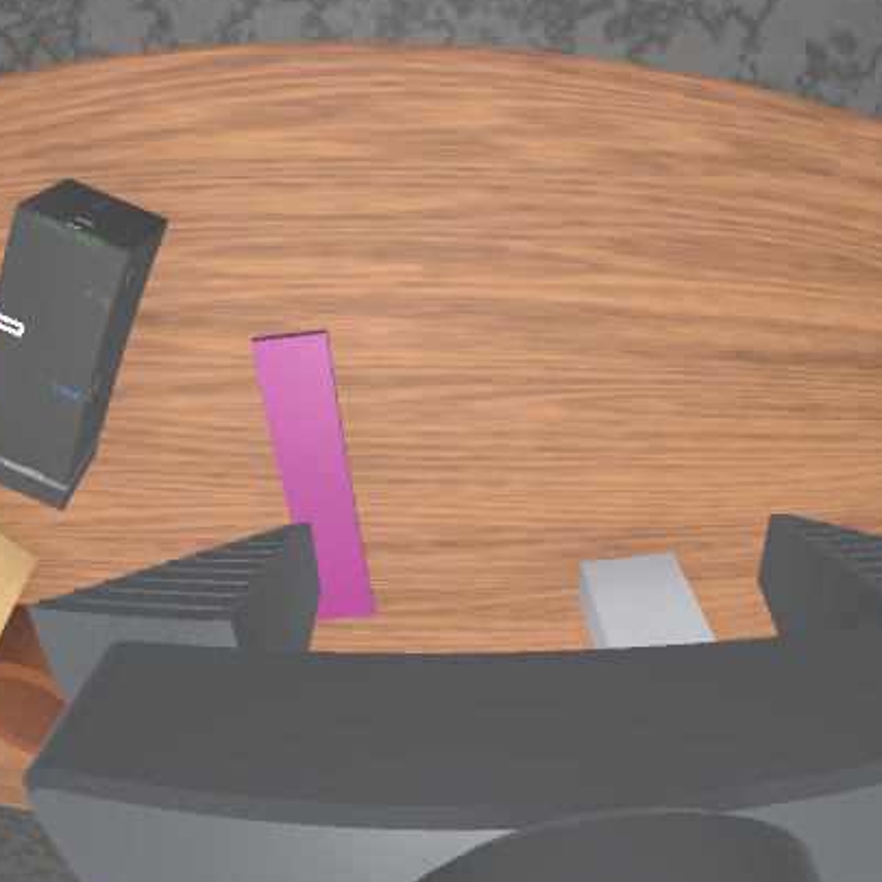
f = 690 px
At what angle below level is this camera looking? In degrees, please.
58 deg
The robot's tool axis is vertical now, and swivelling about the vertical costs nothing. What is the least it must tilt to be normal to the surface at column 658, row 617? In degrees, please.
90 deg
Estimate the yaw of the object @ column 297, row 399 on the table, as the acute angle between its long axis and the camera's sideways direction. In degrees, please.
86 deg
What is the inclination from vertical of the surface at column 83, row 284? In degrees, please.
90 deg
